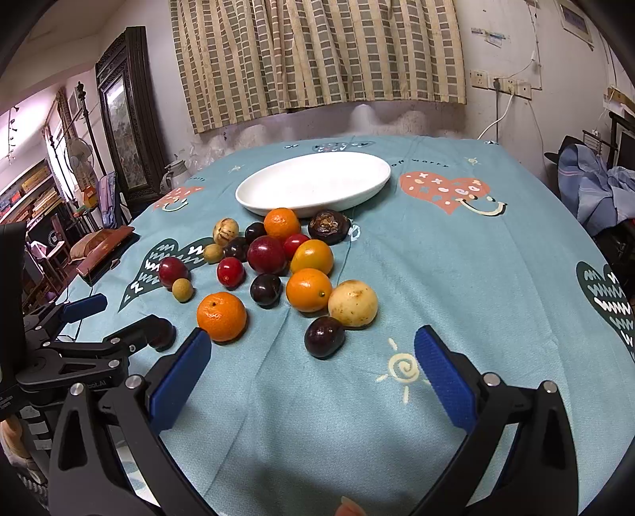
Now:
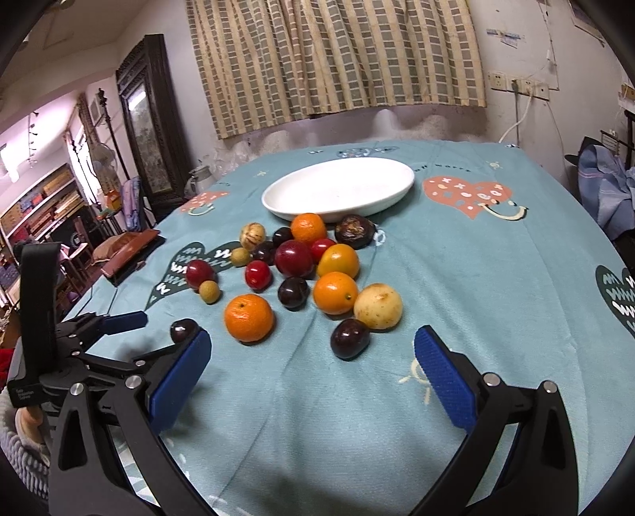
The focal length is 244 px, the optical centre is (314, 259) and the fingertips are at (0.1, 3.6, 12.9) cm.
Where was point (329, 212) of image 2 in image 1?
[302, 207]
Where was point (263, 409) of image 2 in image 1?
[239, 411]
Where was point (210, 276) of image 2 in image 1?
[183, 274]
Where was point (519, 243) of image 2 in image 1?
[498, 239]
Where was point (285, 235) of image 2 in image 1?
[258, 230]
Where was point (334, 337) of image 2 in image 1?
[308, 335]
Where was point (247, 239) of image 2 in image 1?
[219, 235]
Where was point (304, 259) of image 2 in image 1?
[277, 256]
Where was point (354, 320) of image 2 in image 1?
[328, 318]
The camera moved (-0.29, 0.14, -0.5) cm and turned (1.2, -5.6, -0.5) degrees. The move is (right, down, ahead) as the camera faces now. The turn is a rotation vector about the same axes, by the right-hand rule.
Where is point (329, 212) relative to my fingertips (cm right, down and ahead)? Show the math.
Same point in image 1: (302, 207)
Lens distortion: small
Corrected for the turn = (302, 207) rotated by (-1.2, 5.6, 0.5) degrees = (326, 212)
Parallax in x = 326 − 329 = -3 px, too small to triangulate
Depth by eye ≈ 29.5 cm
Right of the camera = (x − centre x) × depth ÷ focal length = (329 − 314) × 29.5 ÷ 244 = 1.8 cm
Down from the camera = (y − centre y) × depth ÷ focal length = (212 − 259) × 29.5 ÷ 244 = -5.7 cm
From the fingertips = (right, down, depth) − fingertips = (1.8, -5.7, 29.5) − (0.1, 3.6, 12.9) = (1.7, -9.3, 16.6) cm
Would the fingertips close on that exact spot? no
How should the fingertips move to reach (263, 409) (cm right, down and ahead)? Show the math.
Same point in image 1: (239, 411)
Lens distortion: too large to triangulate
Depth by eye ≈ 14.7 cm
Right of the camera ≈ -3.6 cm
Down from the camera ≈ 10.7 cm
From the fingertips = (right, down, depth) − fingertips = (-3.6, 10.7, 14.7) − (0.1, 3.6, 12.9) = (-3.7, 7.1, 1.8) cm
Would the fingertips close on that exact spot? no
